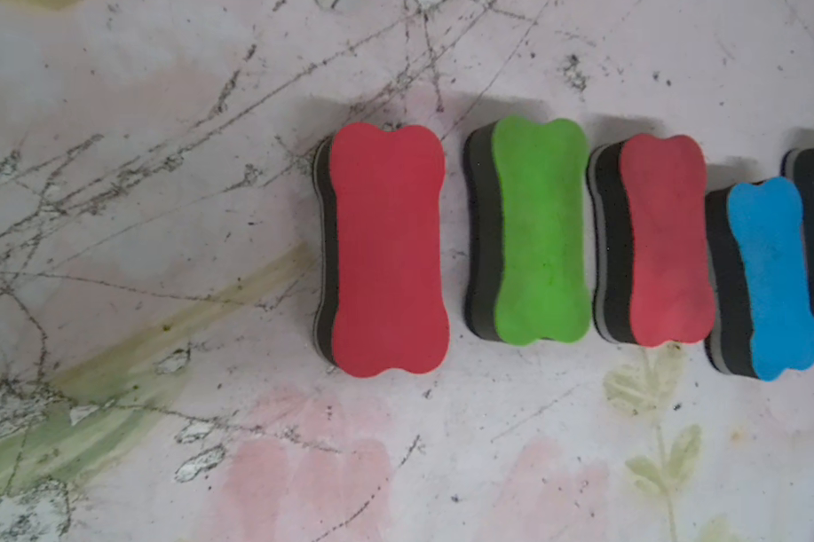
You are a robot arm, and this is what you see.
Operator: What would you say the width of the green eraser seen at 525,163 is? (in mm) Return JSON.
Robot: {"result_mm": 37}
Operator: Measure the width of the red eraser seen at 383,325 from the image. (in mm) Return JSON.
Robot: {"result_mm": 36}
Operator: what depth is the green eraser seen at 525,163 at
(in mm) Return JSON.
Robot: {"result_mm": 197}
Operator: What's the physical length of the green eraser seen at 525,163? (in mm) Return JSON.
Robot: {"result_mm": 69}
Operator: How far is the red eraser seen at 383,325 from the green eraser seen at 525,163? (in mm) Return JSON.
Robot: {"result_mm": 69}
